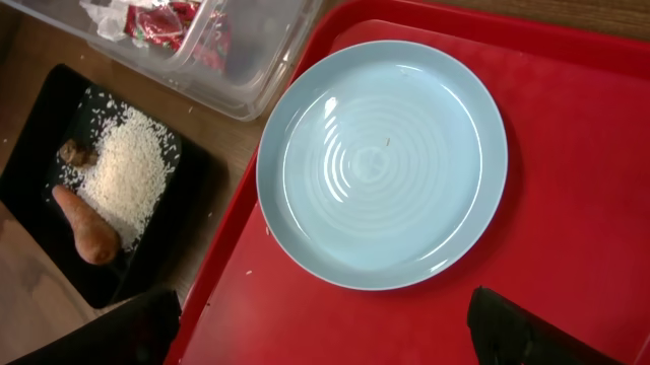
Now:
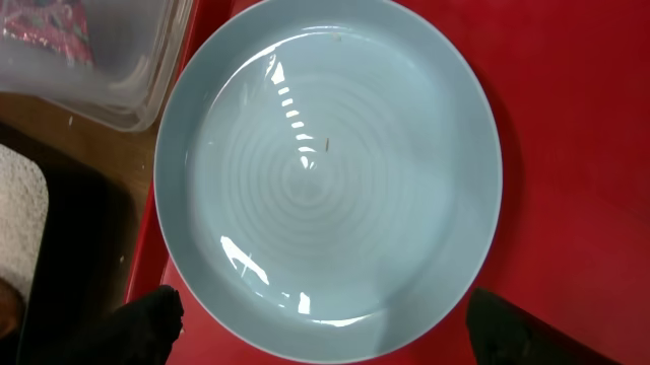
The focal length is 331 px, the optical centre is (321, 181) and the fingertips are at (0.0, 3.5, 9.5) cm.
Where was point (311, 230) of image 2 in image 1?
[367, 200]
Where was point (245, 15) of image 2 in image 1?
[344, 52]
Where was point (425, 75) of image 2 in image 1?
[463, 105]
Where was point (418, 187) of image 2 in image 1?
[448, 177]
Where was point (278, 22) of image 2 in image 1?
[367, 59]
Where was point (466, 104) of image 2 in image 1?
[488, 126]
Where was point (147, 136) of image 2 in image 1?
[250, 125]
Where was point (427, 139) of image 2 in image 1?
[458, 146]
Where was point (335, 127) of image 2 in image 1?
[394, 131]
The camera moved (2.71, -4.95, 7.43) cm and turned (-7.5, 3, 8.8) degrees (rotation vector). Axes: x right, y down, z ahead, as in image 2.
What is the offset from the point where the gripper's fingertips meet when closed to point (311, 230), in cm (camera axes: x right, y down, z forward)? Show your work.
In image 1: (367, 200)
Lens distortion: small
Corrected for the turn = (367, 200) rotated by (7.5, -3, -8.8) degrees = (349, 151)
Shift in y = 151 - 230 = -79 px
Pixels from centre = 151 - 181 = -30 px
Depth = (focal length × move down - pixels from centre × move ahead) / shift = (331 × (-4.95) - (-30) × 7.43) / (-79) = (-1638.45 - (-222.9)) / (-79) = -1415.55 / (-79) = 17.9 cm
Right of the camera = (x - centre x) × depth / focal length = (311 - 321) × 17.9 / 331 = -0.5 cm
Down from the camera = (y - centre y) × depth / focal length = (230 - 181) × 17.9 / 331 = 2.6 cm
From the fingertips = (right, down, depth) - fingertips = (-0.5, 2.6, 17.9) - (0.0, 3.5, 9.5) = (-0.5, -0.9, 8.4) cm
Between the fingers? no
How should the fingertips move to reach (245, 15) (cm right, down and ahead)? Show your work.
In image 1: (344, 52)
Lens distortion: small
Corrected for the turn = (344, 52) rotated by (7.5, -3, -8.8) degrees = (303, -1)
Shift in x = 303 - 245 = 58 px
Pixels from centre = 303 - 321 = -18 px
Depth = (focal length × move right - pixels from centre × move ahead) / shift = (331 × 2.71 - (-18) × 7.43) / 58 = (897.01 - (-133.74)) / 58 = 1030.75 / 58 = 17.8 cm
Right of the camera = (x - centre x) × depth / focal length = (245 - 321) × 17.8 / 331 = -4.1 cm
Down from the camera = (y - centre y) × depth / focal length = (15 - 181) × 17.8 / 331 = -8.9 cm
From the fingertips = (right, down, depth) - fingertips = (-4.1, -8.9, 17.8) - (0.0, 3.5, 9.5) = (-4.1, -12.4, 8.3) cm
Between the fingers? no
